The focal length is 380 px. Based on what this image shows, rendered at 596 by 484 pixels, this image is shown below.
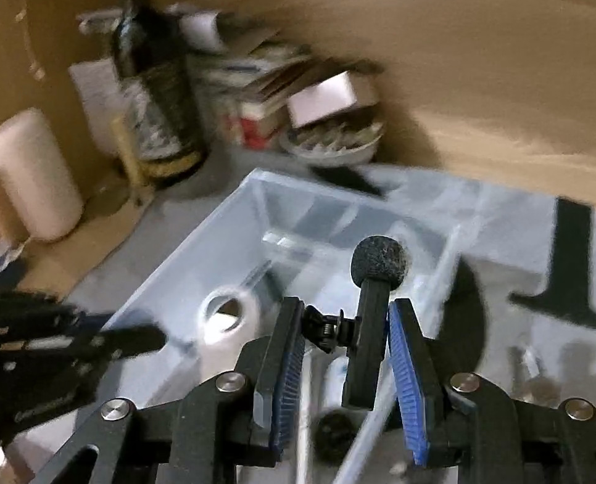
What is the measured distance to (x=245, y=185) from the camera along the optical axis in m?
0.284

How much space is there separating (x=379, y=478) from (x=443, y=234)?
0.156 m

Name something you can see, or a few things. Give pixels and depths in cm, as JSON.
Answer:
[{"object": "small clip-on microphone", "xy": [375, 333], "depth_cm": 12.1}]

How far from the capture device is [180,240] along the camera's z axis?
0.360 m

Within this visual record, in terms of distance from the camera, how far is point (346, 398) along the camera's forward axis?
0.115 metres

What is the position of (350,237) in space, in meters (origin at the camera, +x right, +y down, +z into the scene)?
(0.039, -0.003, 0.280)

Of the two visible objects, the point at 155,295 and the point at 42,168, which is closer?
the point at 155,295

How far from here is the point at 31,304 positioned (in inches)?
7.42

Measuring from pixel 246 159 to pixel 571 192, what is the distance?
0.361 meters

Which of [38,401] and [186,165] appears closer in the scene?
[38,401]

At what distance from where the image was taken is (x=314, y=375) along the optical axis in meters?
0.231

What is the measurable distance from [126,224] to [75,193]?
9.1cm

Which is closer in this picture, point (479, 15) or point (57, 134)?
point (479, 15)

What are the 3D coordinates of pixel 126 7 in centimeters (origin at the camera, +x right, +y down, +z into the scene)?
(-16.7, -21.1, 27.8)

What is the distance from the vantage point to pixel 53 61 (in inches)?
14.63

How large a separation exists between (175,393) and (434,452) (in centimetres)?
22.2

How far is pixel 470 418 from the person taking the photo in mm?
67

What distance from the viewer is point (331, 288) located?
294 millimetres
